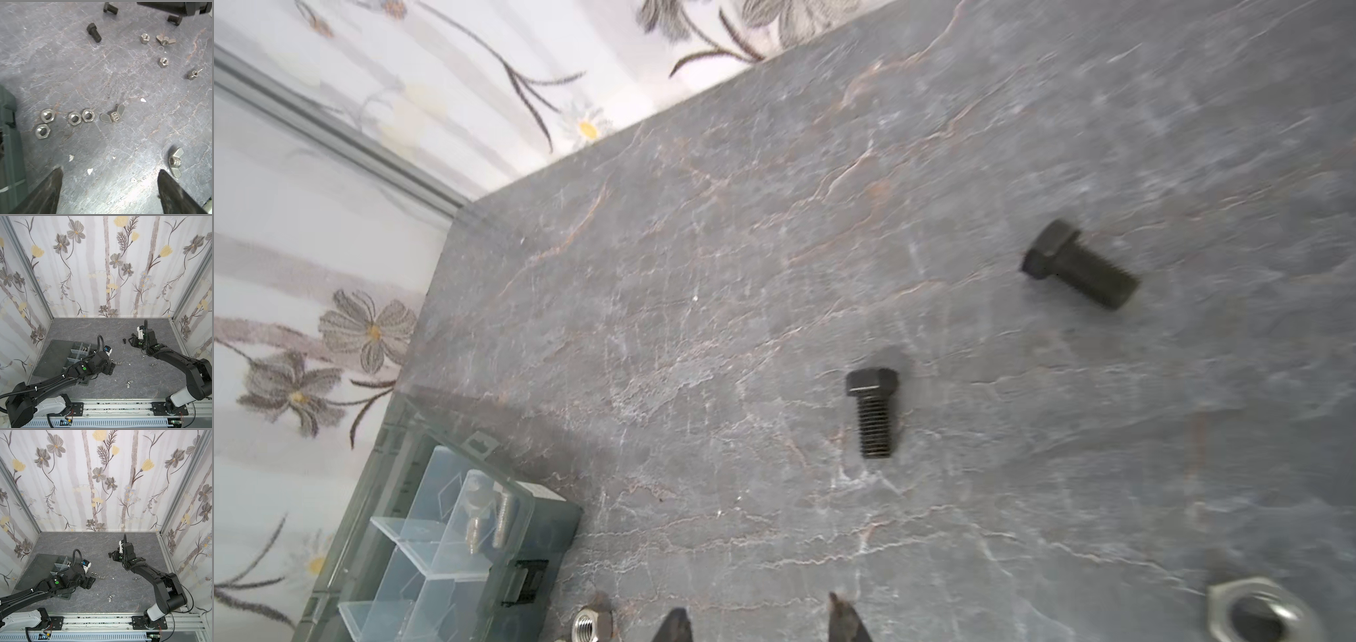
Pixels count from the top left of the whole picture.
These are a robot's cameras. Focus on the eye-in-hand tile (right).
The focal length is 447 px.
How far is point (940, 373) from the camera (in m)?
0.220
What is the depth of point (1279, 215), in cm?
16.9
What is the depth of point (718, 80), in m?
0.428
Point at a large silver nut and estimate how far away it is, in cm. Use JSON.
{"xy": [1266, 633], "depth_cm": 13.8}
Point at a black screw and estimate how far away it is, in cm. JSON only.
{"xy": [872, 411], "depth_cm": 21.6}
